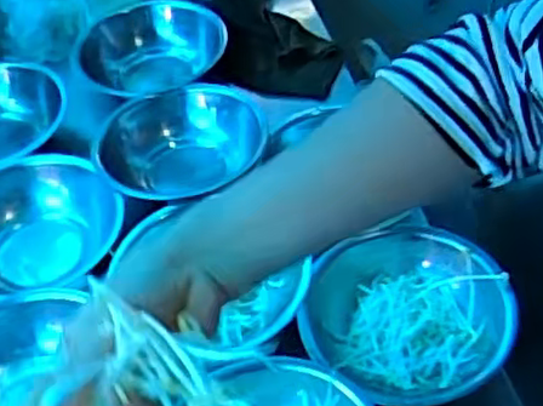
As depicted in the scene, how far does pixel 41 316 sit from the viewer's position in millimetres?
747

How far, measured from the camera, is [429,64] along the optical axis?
0.425 metres

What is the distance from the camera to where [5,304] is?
0.745 m

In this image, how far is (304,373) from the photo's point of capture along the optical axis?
0.676 meters

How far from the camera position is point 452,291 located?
2.386 feet

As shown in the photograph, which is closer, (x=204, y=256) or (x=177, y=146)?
(x=204, y=256)

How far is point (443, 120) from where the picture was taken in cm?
42.3

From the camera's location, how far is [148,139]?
919 mm

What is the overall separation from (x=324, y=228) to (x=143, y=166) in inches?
20.10

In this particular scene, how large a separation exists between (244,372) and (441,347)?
0.180m

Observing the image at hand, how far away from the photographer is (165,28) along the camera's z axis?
3.393ft

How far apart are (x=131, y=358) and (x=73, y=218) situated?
0.526m

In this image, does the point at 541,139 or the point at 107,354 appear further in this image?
the point at 541,139

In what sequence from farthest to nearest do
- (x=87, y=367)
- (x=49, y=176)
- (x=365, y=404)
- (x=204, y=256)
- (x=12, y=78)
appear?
(x=12, y=78)
(x=49, y=176)
(x=365, y=404)
(x=204, y=256)
(x=87, y=367)

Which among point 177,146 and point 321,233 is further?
point 177,146

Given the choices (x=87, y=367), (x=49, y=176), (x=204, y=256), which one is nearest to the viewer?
(x=87, y=367)

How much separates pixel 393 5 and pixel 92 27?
600 mm

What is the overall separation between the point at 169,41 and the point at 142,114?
156 mm

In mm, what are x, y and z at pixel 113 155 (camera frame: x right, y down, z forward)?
(-175, -52, 900)

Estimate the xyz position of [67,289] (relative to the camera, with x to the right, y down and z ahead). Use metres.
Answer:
(-0.191, 0.081, 0.761)

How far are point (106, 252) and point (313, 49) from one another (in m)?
0.395

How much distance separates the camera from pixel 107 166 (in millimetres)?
893

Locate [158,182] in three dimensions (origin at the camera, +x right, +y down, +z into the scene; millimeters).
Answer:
(-126, -23, 902)
